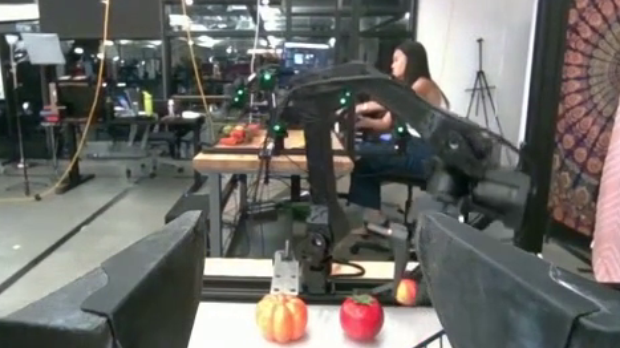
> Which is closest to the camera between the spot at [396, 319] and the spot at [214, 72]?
the spot at [396, 319]
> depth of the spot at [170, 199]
4.22 m
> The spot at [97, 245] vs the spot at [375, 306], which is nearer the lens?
the spot at [375, 306]
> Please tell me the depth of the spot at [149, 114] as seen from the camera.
4.32 m
